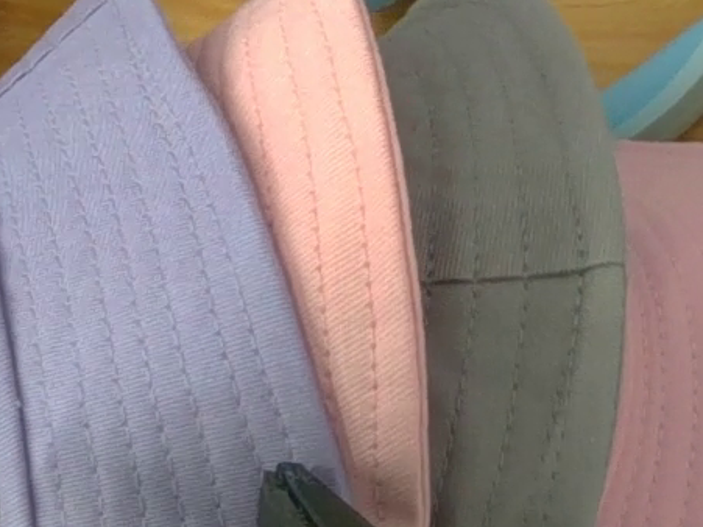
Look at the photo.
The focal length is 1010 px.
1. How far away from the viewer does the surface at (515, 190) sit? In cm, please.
~17.8 cm
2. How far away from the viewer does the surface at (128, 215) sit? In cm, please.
~16.6 cm
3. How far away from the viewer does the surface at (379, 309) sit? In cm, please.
~15.1 cm
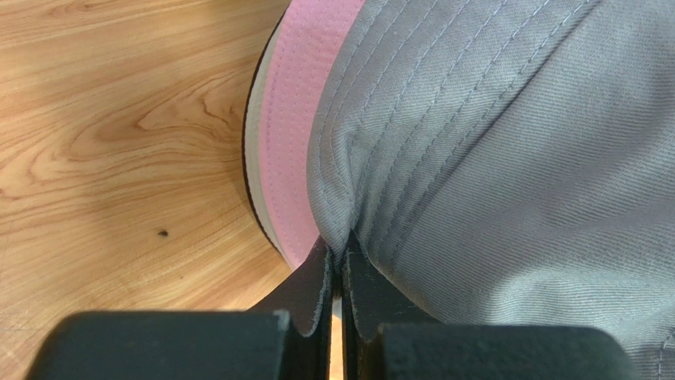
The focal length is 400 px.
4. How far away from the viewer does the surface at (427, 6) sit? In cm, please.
~11.9 cm
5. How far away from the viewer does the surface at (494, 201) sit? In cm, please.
~11.5 cm
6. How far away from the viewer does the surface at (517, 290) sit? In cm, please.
~10.9 cm
